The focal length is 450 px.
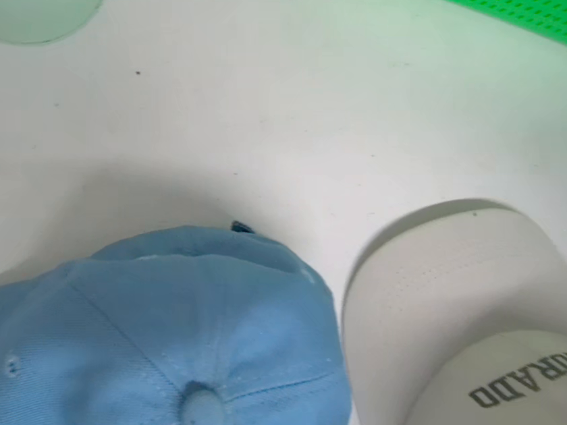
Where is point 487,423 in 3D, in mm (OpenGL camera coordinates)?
(103, -102, -246)

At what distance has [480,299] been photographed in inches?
12.81

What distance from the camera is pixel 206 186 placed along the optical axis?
291 millimetres

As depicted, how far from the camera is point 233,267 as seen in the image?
0.190 meters

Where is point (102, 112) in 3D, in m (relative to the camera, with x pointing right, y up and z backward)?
(-0.118, 0.060, -0.282)

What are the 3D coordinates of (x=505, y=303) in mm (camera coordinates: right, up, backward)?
(148, -59, -329)

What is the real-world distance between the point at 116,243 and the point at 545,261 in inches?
11.53

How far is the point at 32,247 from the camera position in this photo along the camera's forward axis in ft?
0.845

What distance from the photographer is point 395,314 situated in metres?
0.308

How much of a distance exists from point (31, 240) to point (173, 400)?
0.522 ft

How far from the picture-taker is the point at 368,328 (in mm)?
302

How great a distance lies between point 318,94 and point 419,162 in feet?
0.274

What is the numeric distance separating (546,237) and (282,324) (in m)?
0.245

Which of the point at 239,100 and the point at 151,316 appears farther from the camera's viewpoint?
the point at 239,100

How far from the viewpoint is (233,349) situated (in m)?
0.171

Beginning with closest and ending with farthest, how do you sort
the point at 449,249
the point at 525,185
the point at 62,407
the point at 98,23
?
the point at 62,407, the point at 98,23, the point at 449,249, the point at 525,185

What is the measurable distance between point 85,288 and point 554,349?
25.7cm

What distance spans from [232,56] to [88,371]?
221 millimetres

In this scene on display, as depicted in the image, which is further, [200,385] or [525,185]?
[525,185]

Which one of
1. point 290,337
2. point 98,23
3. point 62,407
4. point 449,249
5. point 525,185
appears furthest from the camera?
point 525,185

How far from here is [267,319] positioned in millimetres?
183

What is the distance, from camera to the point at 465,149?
34.3 centimetres

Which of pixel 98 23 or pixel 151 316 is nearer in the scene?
pixel 151 316
